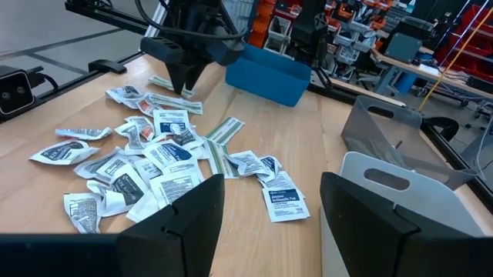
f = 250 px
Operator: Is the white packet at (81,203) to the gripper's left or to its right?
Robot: Left
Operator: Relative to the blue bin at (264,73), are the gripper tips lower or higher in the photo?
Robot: Lower
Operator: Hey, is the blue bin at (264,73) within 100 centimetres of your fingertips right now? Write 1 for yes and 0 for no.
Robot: 1
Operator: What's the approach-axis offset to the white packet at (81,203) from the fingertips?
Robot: 10.6 centimetres
